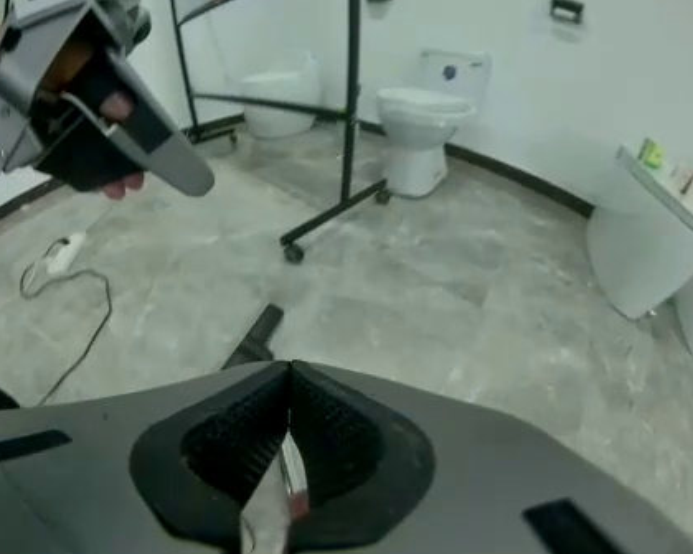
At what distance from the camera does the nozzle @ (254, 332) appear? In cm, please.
approximately 56.1 cm
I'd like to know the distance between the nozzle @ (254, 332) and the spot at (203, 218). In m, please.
approximately 0.617 m
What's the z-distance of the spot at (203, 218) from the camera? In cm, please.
approximately 89.1 cm
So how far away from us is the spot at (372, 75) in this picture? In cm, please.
approximately 149.9 cm
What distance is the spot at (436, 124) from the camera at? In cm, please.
approximately 84.8 cm
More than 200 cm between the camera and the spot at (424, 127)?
no
